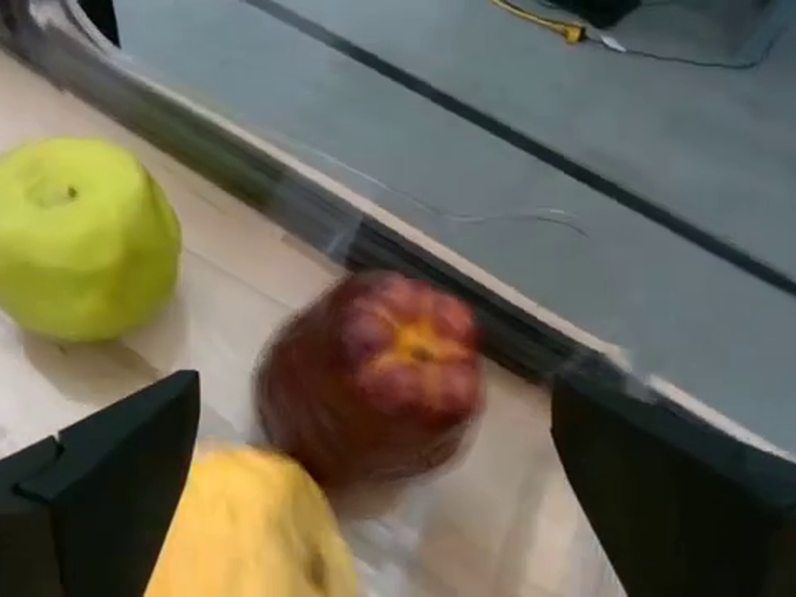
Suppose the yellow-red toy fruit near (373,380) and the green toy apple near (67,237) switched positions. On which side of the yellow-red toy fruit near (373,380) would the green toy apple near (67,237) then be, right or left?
right
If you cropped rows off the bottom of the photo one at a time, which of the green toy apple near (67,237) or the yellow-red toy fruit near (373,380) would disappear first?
the yellow-red toy fruit
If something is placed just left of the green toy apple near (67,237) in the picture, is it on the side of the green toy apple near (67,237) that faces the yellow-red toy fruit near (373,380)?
no
